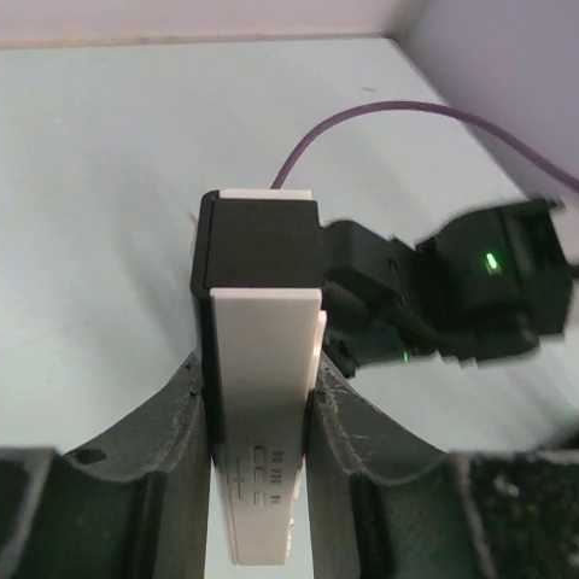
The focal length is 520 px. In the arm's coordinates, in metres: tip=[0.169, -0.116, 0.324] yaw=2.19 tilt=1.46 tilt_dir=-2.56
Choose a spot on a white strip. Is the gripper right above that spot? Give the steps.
White strip: at (270, 320)
Spot straight below the gripper: (143, 530)
Offset right in the image: about -0.016 m, ignoring height (the point only appears right of the landing spot because of the viewpoint)
Offset up in the image: about -0.021 m, ignoring height (the point only appears above the landing spot because of the viewpoint)
Image right, in the arm's axes = (cos(yaw), sin(yaw)) = (cos(2.19), sin(2.19)) = (-0.580, 0.814)
Image up, in the arm's axes = (-sin(yaw), cos(yaw)) = (-0.814, -0.580)
Move = offset right * image right + offset up * image up = -0.016 * (-0.580, 0.814) + (-0.021) * (-0.814, -0.580) = (0.026, -0.001) m
New position = tip + move = (0.169, -0.116) + (0.026, -0.001) = (0.195, -0.117) m
Length of the move = sqrt(0.026^2 + (-0.001)^2) = 0.026 m
Lined up (within 0.02 m)? 0.026 >= 0.02, so no
